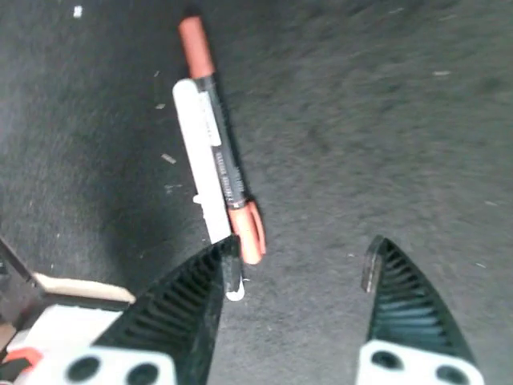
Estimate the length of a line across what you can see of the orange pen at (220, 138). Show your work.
True size ≈ 15.1 cm
Edge pixels: (184, 18), (258, 262)
Apparent size = √((258 - 184)² + (262 - 18)²) = 255 px
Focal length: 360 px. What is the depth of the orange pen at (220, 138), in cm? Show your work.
Distance = focal length · true size / apparent size = 360 · 15.1 / 255 = 21.3 cm
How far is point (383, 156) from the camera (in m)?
0.217
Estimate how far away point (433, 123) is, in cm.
21.1
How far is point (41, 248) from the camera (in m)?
0.239
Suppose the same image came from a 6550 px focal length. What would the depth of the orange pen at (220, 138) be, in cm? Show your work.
Distance = focal length · true size / apparent size = 6550 · 15.1 / 255 = 387.9 cm
